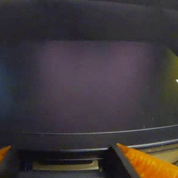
the surface at (72,78) distance from the black toaster oven at (74,91) (centimetres): 2.6
the black toaster oven at (74,91) or the surface at (101,148) in front: surface at (101,148)
camera-nearest of the surface at (15,100) and the surface at (165,86): surface at (15,100)
lens-to-surface at (47,92) distance (centimetres): 20.0
